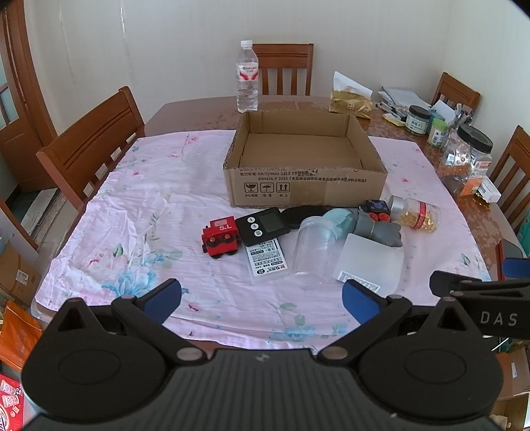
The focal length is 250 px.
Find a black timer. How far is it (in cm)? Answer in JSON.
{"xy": [263, 225], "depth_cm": 35.1}
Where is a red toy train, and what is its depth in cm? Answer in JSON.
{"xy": [220, 237], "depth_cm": 33.0}
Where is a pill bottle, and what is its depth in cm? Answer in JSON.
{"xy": [416, 212], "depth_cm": 33.7}
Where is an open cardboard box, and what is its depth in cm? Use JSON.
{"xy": [305, 186], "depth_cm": 36.4}
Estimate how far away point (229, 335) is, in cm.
25.9
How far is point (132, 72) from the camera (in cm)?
120.7
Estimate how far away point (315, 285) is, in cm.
30.6
